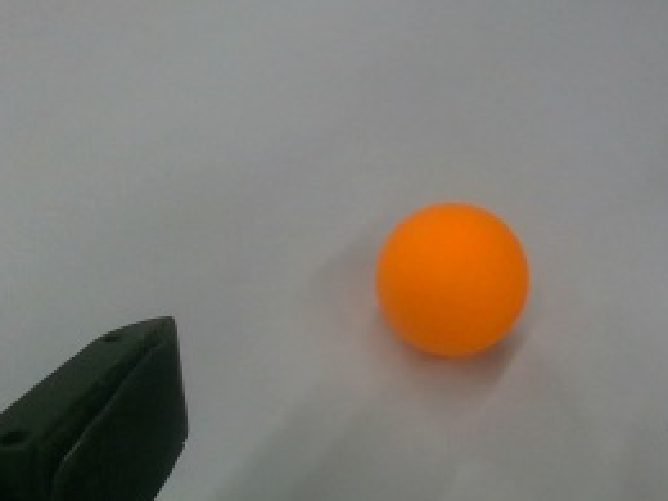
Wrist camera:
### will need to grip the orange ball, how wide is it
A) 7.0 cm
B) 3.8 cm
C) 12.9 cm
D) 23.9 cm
B) 3.8 cm

